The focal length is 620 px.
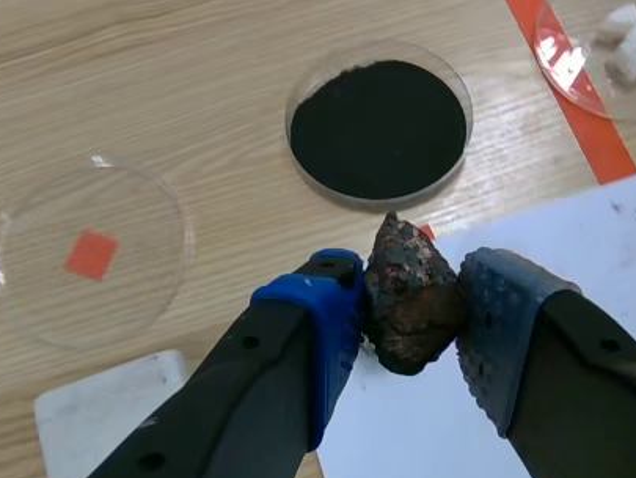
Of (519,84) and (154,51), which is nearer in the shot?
(519,84)

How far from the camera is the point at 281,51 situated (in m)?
0.33

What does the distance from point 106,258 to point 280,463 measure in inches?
8.15

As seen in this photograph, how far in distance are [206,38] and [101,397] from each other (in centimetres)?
19.2

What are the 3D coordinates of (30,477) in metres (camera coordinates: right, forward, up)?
(-0.118, 0.253, -0.098)

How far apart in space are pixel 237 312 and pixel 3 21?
0.22m

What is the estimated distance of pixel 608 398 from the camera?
90mm

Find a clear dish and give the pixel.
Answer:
[90, 250]

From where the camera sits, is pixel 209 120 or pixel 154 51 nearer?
pixel 209 120

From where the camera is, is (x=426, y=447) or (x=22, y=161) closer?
(x=426, y=447)

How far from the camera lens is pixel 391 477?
238mm

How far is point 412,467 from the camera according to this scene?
239 millimetres

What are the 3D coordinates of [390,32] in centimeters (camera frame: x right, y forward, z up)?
(3.8, 32.7, 10.7)

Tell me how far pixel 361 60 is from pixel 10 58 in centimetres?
18.7

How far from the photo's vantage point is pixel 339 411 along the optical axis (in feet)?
0.82

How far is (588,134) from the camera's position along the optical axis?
0.29 metres

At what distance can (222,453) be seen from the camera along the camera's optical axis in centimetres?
8.2

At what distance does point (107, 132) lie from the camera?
0.32m
